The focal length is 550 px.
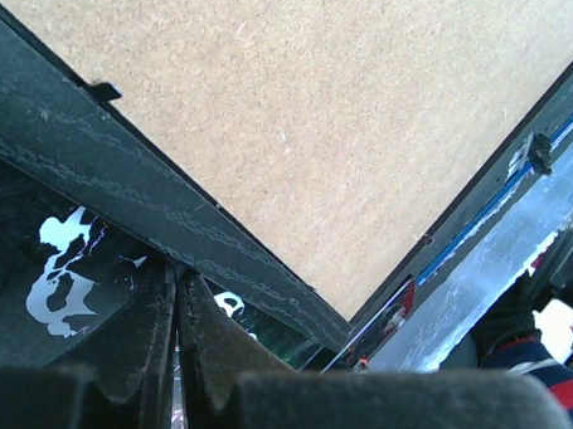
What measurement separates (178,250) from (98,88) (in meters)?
0.050

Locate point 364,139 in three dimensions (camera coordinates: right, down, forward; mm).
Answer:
(23, -24, 177)

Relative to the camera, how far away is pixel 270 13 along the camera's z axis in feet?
0.352

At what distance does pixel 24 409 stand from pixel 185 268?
106mm

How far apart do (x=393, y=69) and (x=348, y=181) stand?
1.58 inches

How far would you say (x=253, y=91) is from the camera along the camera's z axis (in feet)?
0.387

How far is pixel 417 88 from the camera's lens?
184 mm

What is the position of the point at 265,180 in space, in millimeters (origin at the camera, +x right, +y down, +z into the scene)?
(-6, -9, 145)

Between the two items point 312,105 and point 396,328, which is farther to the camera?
point 396,328

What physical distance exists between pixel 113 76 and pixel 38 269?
5.0 centimetres

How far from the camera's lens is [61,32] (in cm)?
7.3

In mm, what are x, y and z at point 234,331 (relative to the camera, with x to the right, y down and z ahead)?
(-9, 20, 96)

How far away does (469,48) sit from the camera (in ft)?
0.645

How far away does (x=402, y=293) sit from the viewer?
0.364 meters

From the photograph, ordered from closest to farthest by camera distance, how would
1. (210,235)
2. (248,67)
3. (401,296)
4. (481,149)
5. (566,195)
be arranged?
(248,67) → (210,235) → (481,149) → (401,296) → (566,195)

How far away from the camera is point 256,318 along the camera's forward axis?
8.53 inches

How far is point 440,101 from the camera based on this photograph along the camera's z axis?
20.6 centimetres

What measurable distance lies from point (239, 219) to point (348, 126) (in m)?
0.044

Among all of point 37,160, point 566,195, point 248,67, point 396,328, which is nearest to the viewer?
point 37,160

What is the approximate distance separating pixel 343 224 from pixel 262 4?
0.379 ft

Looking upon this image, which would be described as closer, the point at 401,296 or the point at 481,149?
the point at 481,149

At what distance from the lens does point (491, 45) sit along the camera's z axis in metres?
0.211

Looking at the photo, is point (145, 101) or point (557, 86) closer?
point (145, 101)
